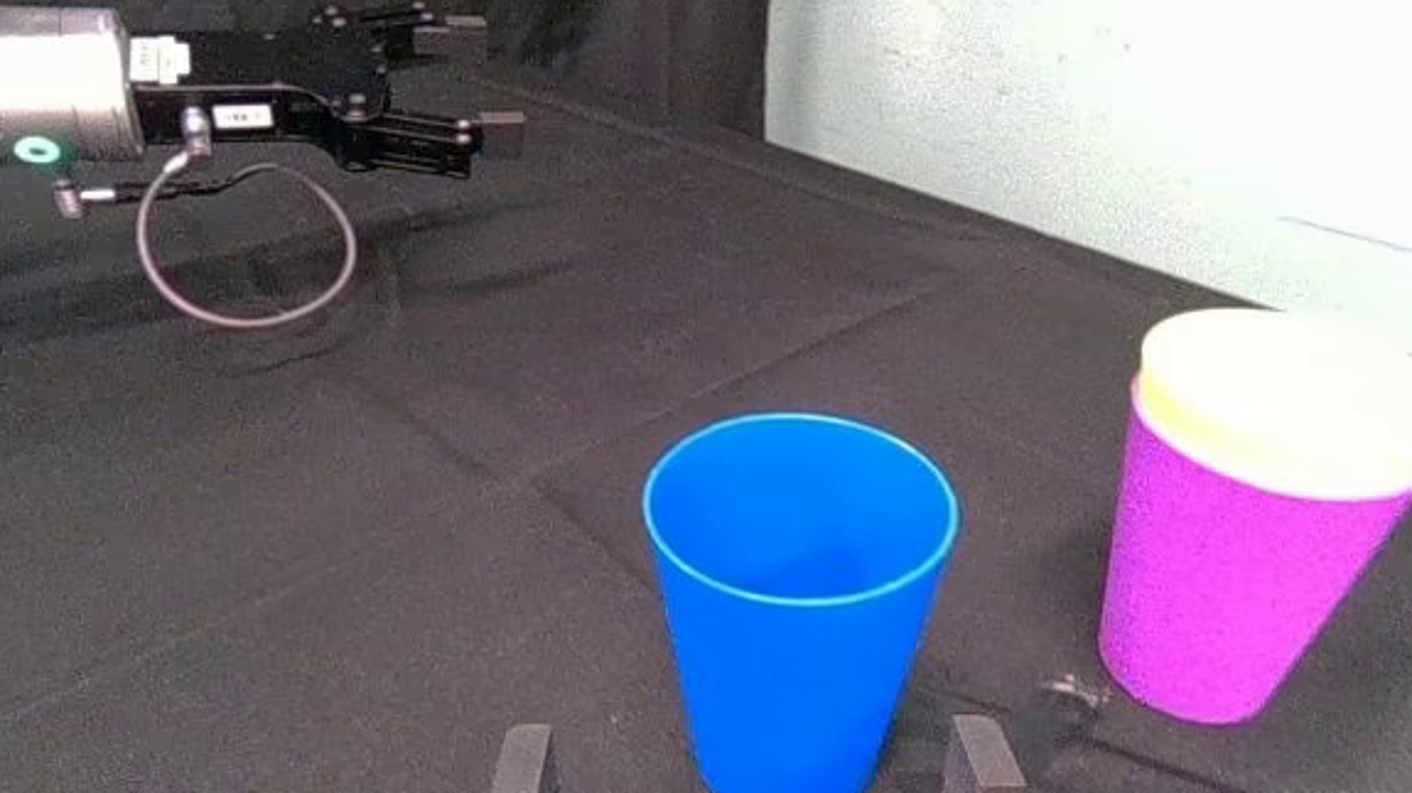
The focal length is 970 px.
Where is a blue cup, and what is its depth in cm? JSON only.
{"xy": [801, 612], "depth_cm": 17.4}
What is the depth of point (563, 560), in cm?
30.8
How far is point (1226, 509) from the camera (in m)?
0.21
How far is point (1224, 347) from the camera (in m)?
0.23
